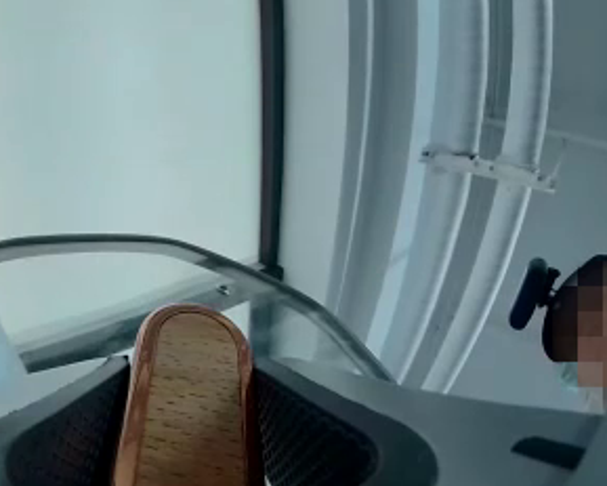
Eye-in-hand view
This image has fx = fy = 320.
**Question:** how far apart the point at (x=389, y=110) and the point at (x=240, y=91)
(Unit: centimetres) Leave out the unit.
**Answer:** 55.0

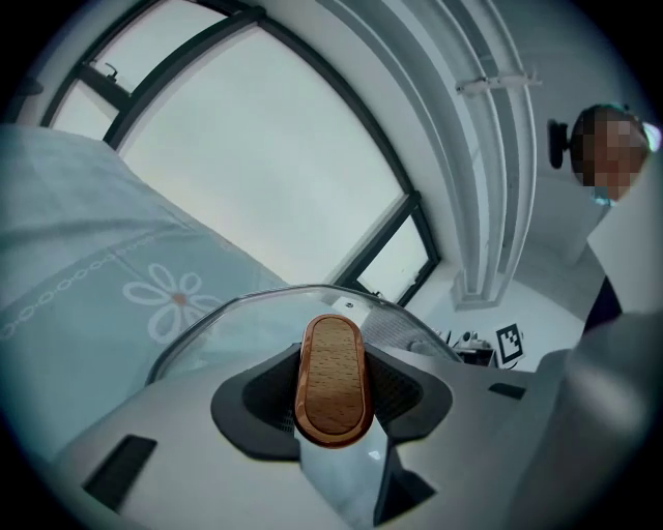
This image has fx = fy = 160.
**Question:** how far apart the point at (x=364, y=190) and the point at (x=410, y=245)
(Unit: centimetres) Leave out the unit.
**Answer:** 70.3

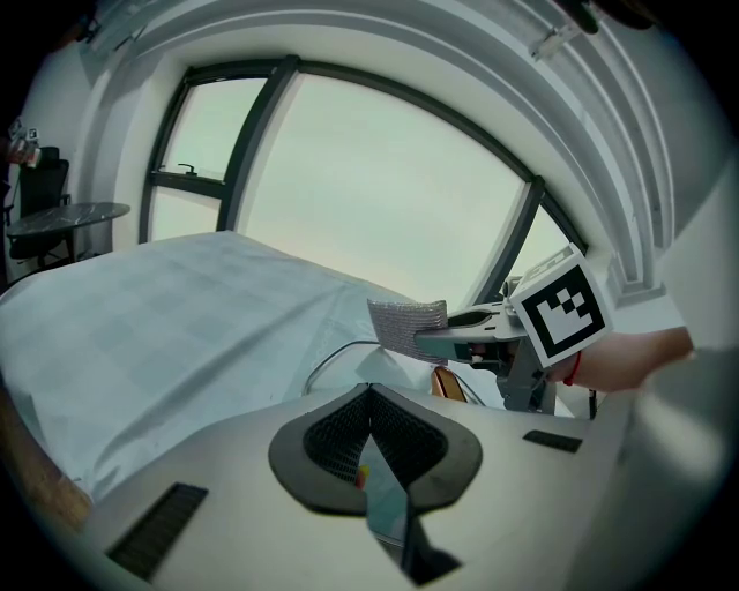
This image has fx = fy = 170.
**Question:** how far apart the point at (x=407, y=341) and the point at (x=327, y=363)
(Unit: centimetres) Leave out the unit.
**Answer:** 11.7

